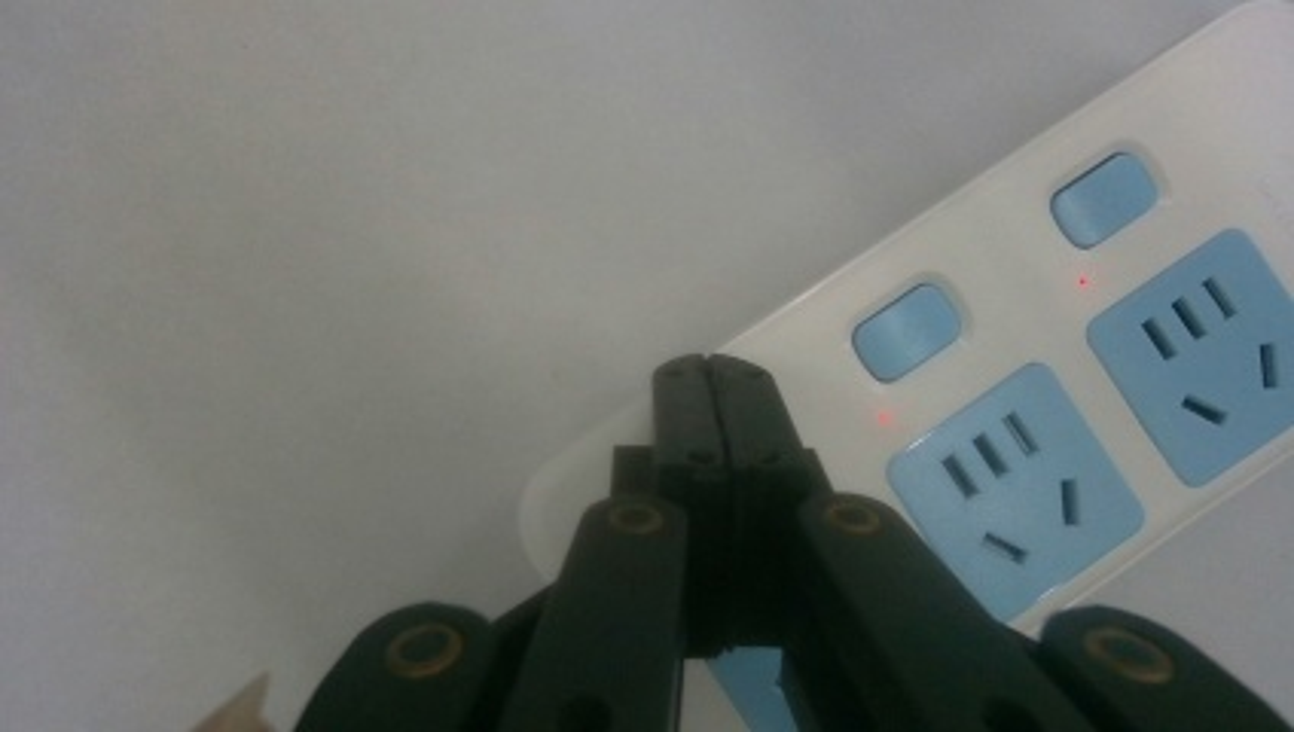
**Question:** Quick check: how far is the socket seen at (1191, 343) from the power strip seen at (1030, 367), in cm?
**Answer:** 2.9 cm.

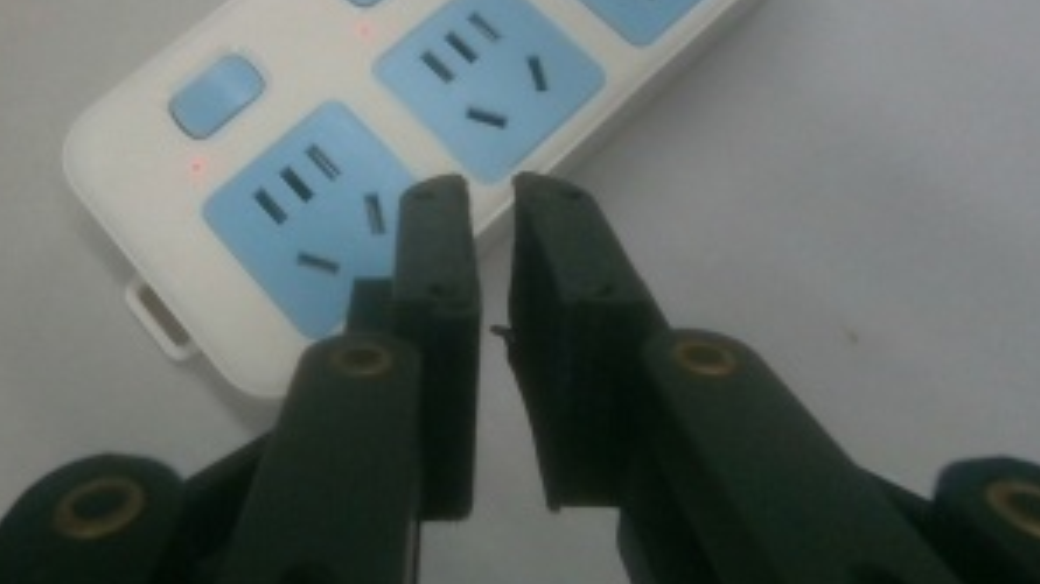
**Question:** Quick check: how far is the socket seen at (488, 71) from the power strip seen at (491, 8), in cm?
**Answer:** 1.4 cm.

